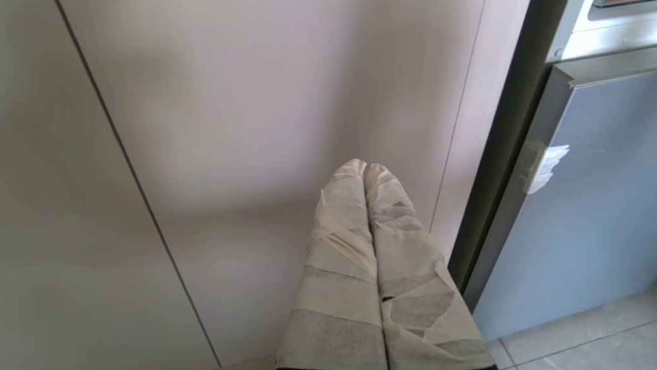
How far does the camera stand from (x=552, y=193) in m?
0.693

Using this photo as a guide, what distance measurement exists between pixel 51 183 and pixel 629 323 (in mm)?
1392

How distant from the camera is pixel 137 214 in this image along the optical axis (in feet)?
1.900

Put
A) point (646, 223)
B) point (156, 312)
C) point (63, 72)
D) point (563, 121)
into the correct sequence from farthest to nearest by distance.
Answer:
point (646, 223) → point (156, 312) → point (563, 121) → point (63, 72)

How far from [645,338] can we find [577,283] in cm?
34.9

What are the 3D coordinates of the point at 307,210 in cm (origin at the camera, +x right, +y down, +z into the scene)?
(-3.4, 4.0, 67.4)

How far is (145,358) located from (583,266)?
954 mm

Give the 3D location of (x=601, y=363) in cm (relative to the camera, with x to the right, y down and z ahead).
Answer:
(70.6, 46.1, 108.6)

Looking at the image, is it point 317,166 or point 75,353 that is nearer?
point 317,166

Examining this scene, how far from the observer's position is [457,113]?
2.059ft

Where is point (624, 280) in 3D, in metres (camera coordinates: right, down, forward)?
(0.756, 0.245, 1.081)

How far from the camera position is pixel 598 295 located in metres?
1.103

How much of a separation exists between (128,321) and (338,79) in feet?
1.847

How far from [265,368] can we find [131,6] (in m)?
0.873

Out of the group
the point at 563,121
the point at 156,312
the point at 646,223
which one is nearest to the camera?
the point at 563,121

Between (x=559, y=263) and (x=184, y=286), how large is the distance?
75.3cm

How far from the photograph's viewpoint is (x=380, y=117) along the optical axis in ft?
1.935

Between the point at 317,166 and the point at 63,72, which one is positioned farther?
the point at 317,166

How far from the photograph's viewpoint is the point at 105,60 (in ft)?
1.408

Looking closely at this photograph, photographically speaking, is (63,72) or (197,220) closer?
(63,72)

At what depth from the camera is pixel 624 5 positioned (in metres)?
0.576

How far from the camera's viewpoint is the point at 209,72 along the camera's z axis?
18.56 inches

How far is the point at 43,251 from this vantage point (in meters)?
0.574
